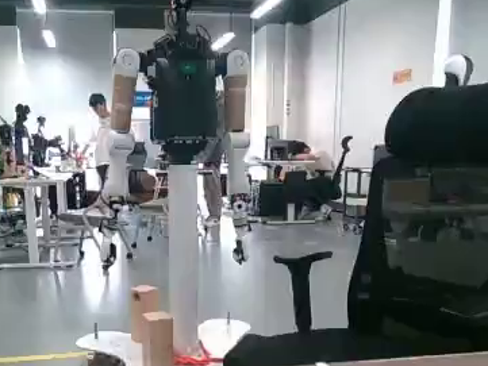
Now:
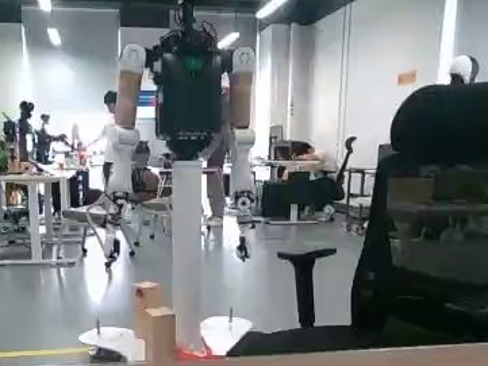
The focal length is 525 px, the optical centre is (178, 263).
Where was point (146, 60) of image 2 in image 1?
[140, 64]
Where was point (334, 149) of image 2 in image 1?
[330, 148]
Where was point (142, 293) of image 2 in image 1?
[139, 297]
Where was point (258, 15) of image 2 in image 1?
[253, 15]
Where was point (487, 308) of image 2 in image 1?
[482, 312]
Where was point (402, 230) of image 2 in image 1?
[398, 230]
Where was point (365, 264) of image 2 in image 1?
[361, 266]
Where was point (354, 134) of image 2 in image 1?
[350, 133]
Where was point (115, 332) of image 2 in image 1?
[113, 336]
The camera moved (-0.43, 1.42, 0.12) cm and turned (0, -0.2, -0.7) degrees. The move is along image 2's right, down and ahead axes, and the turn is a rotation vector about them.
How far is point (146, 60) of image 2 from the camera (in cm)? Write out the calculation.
In image 1: (140, 64)
Lens distortion: small
Corrected for the turn = (140, 64) rotated by (0, 0.2, 0.7) degrees = (144, 64)
Shift in y = 64 - 60 = 4 px, too small to triangulate
Depth ≈ 193.1 cm
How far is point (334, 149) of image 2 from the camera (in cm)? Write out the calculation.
In image 1: (330, 148)
Lens distortion: small
Corrected for the turn = (330, 148) rotated by (0, 0.2, 0.7) degrees = (333, 150)
Shift in x = 333 - 334 = -1 px, too small to triangulate
Depth ≈ 709.7 cm
